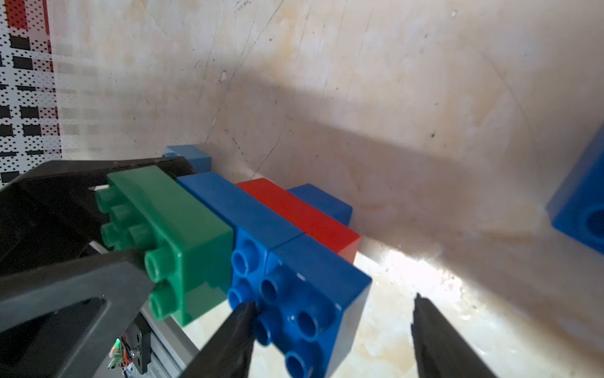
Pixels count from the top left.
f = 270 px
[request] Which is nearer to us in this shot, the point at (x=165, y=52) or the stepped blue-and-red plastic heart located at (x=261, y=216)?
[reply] the stepped blue-and-red plastic heart located at (x=261, y=216)
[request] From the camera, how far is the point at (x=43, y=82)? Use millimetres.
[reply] about 545 millimetres
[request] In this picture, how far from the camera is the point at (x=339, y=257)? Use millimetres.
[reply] about 96 millimetres
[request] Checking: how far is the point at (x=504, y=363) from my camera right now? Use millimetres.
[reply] about 104 millimetres
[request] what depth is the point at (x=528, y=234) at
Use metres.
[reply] about 0.091 metres
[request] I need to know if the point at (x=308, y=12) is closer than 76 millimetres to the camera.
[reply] no
